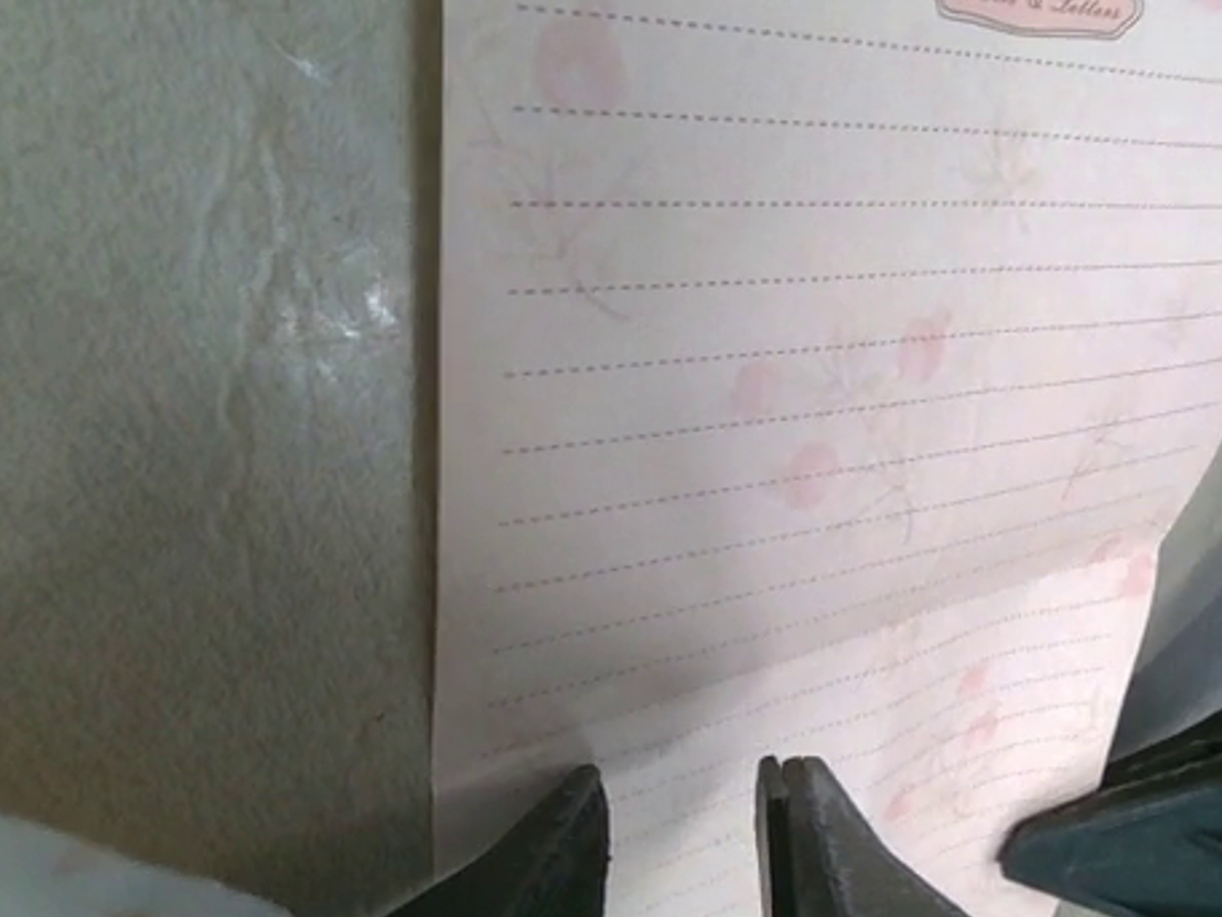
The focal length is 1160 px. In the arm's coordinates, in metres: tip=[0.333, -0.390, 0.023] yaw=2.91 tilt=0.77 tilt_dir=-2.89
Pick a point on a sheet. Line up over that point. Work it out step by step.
Sheet: at (869, 333)
Where the gripper would land: (652, 735)
Gap right in the picture ≈ 0.035 m
Gap up in the picture ≈ 0.049 m
Picture right, in the arm's axes = (cos(yaw), sin(yaw)) = (cos(2.91), sin(2.91)) = (-0.973, 0.230)
Picture up, in the arm's axes = (-sin(yaw), cos(yaw)) = (-0.230, -0.973)
Move = gap right × picture right + gap up × picture up = 0.035 × (-0.973, 0.230) + 0.049 × (-0.230, -0.973) = (-0.045, -0.040) m
New position = tip + move = (0.333, -0.390) + (-0.045, -0.040) = (0.288, -0.430) m
Distance to move = √((-0.045)² + (-0.040)²) = 0.060 m
Lined up already (within 0.02 m)? 0.060 ≥ 0.02, so no
